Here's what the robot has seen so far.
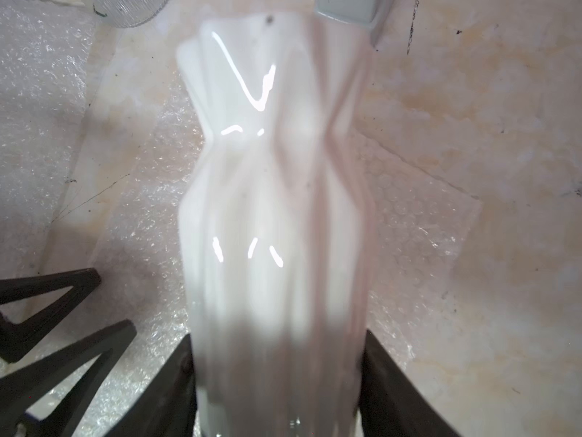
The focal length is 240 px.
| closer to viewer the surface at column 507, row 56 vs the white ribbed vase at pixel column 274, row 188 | The white ribbed vase at pixel column 274, row 188 |
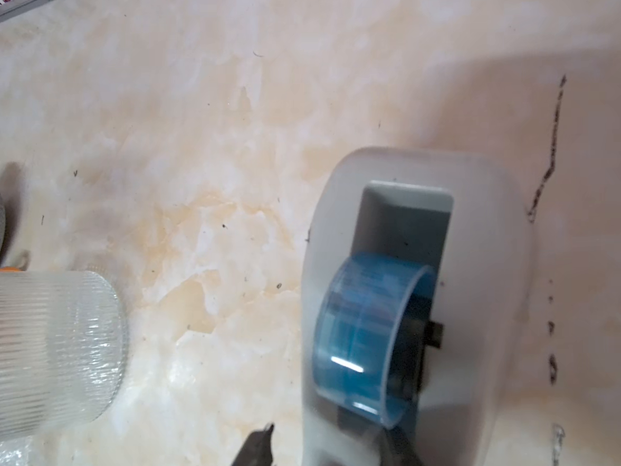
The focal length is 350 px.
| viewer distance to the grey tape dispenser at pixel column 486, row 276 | 8 cm |
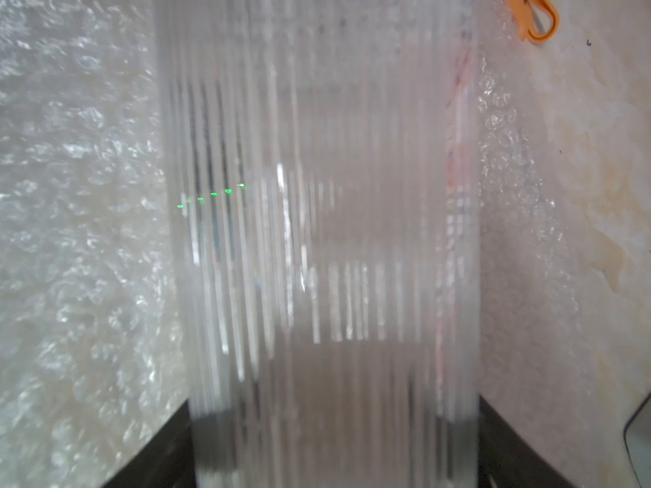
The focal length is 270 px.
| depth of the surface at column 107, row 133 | 11 cm |
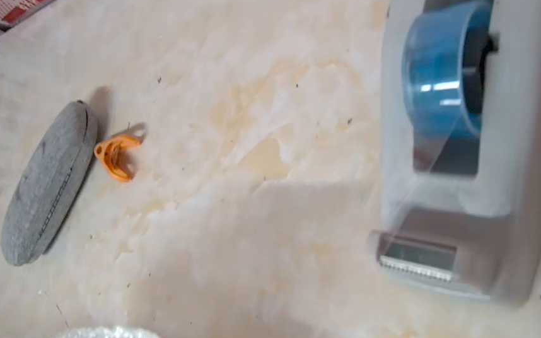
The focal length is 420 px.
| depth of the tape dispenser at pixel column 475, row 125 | 14 cm |
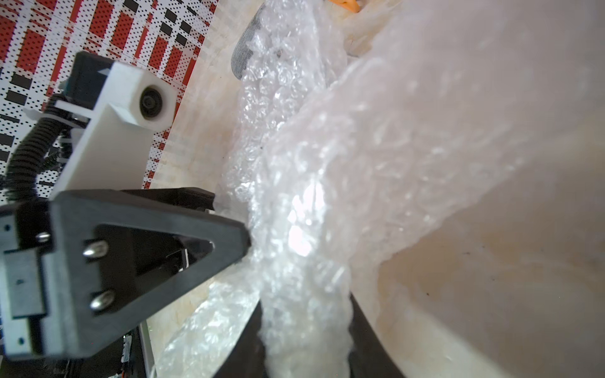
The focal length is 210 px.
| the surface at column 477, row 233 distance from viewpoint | 11 cm |
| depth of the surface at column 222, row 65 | 40 cm |
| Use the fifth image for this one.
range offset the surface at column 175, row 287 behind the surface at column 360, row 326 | 3 cm |
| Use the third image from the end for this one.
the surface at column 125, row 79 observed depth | 11 cm |
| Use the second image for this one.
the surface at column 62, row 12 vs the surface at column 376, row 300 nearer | The surface at column 376, row 300 |
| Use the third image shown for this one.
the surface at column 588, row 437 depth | 17 cm |
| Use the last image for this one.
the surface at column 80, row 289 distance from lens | 9 cm |
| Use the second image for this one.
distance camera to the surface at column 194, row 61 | 22 cm |
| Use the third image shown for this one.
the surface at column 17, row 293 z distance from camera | 10 cm |
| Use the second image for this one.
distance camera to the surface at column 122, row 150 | 24 cm |
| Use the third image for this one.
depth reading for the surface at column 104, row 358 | 10 cm |
